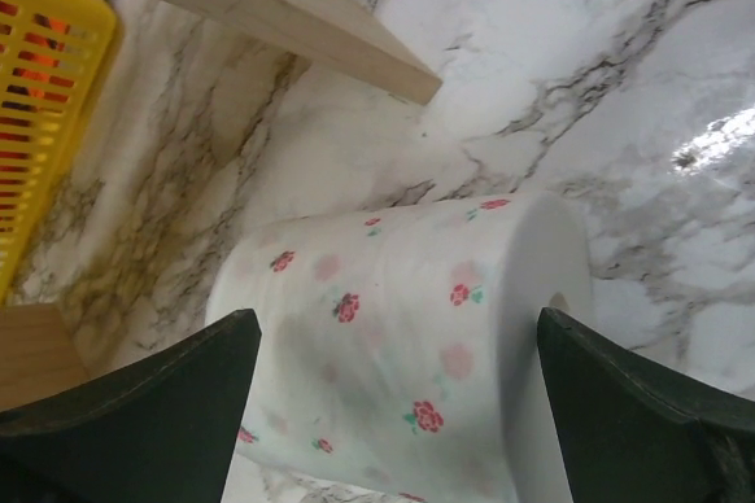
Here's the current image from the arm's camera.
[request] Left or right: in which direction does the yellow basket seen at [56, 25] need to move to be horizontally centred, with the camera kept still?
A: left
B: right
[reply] B: right
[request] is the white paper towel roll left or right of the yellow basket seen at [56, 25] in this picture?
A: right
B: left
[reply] A: right
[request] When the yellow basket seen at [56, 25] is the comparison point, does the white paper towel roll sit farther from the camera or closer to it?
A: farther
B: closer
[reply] B: closer
